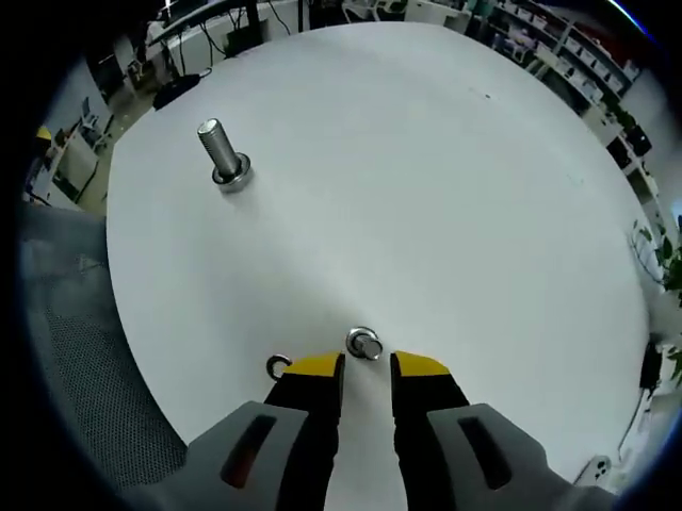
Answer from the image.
Give an estimate of the distance between the spot at pixel (x=269, y=407) and the threaded stud @ (x=223, y=155). In inches, please. Answer: Estimated: 6.6 inches.
How far is the threaded stud @ (x=223, y=155) from where the picture was taken (inches)? Answer: I'd estimate 5.4 inches.
What margin of depth does the spot at pixel (x=409, y=240) have over the spot at pixel (x=260, y=319) (inches)? Answer: Approximately 1.0 inches.
Give me the range from the camera to the spot at pixel (x=194, y=397). In inches, please. Answer: 4.4 inches or so.
What's the distance from my viewpoint to the spot at pixel (x=491, y=83) (inches)? Answer: 12.0 inches, roughly.
Give me the range from the camera to the spot at pixel (x=237, y=369). In inches, please. Answer: It's roughly 4.9 inches from the lens.
